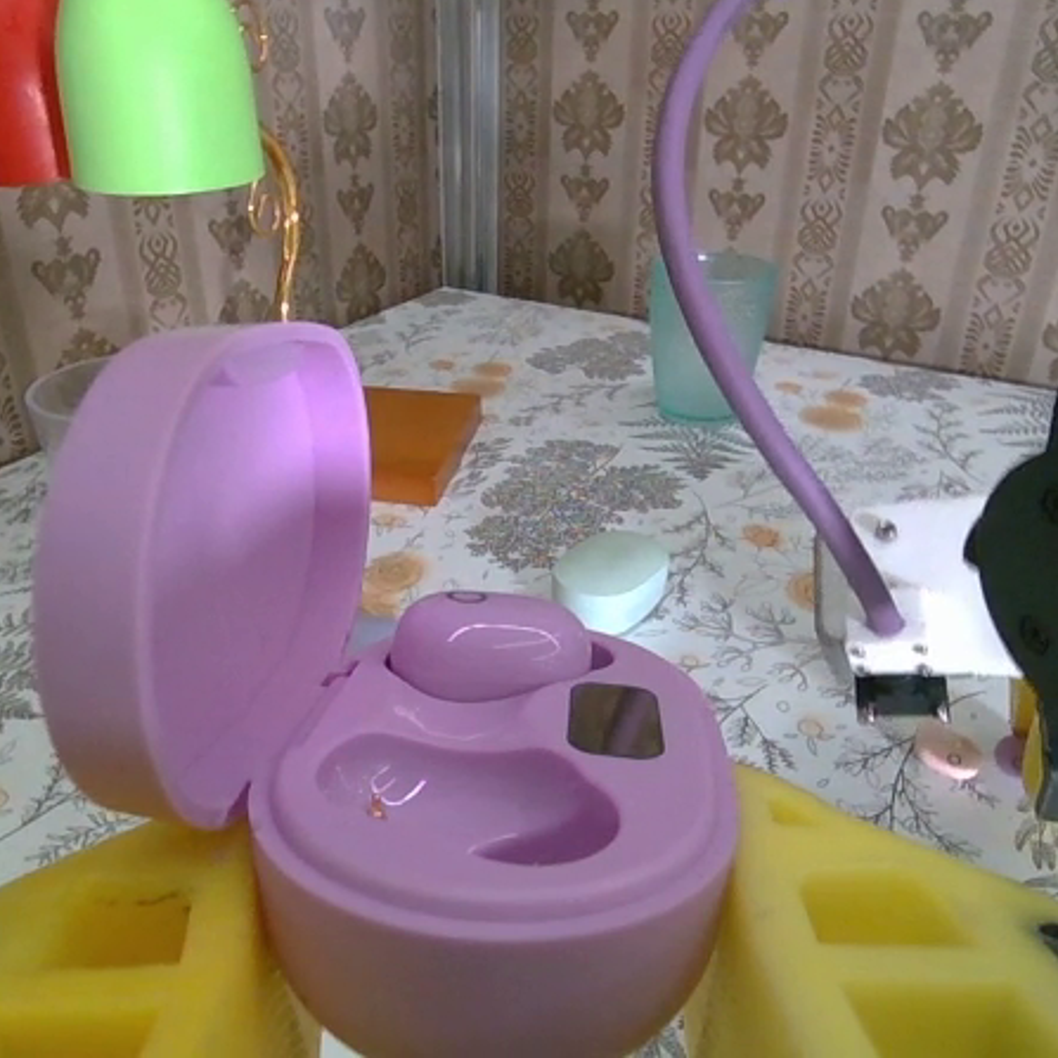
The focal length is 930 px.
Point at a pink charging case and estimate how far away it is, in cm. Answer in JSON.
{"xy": [488, 803], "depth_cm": 7.7}
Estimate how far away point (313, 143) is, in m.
0.725
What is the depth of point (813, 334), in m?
0.782
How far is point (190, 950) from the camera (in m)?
0.061
